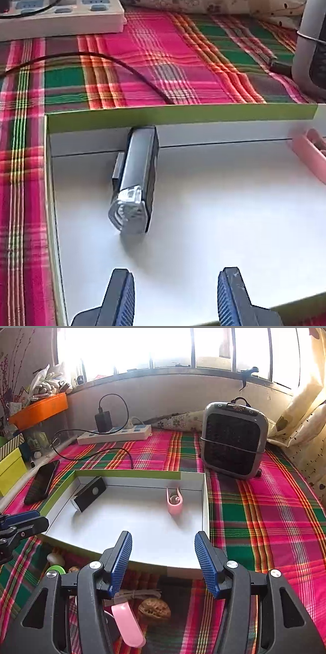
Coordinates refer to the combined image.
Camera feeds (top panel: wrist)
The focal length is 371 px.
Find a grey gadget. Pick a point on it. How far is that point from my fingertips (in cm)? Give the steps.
Where the fingertips would meet: at (173, 282), depth ≈ 13.1 cm
Grey gadget: at (136, 184), depth ≈ 19.3 cm
Forward = object depth − fingertip depth = 19.3 − 13.1 = 6.2 cm
Right of the fingertips ≈ -2.0 cm
Down from the fingertips ≈ -3.6 cm
Total distance = √(forward² + right² + down²) = √(6.2² + (-2.0)² + (-3.6)²) = 7.4 cm
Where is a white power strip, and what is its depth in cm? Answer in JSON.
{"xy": [22, 22], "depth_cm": 35.6}
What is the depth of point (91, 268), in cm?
18.4
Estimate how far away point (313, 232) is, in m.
0.223
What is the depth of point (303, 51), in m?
0.328
